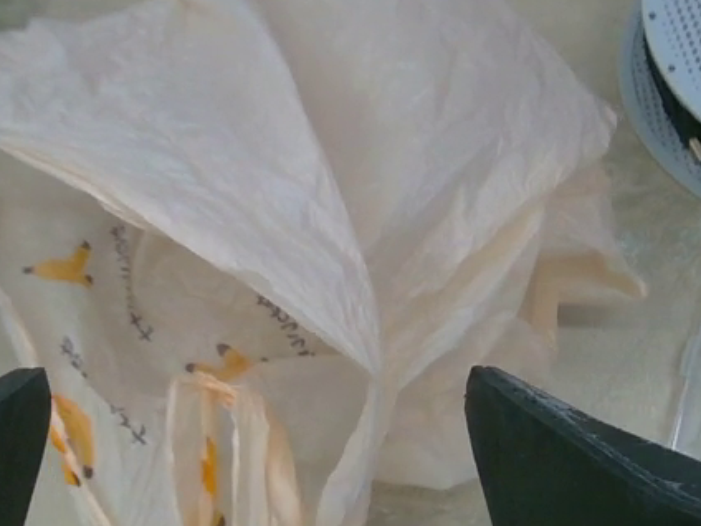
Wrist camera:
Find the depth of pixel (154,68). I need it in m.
0.297m from the camera.

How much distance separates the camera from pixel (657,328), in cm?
Around 39.3cm.

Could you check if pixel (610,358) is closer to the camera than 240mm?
No

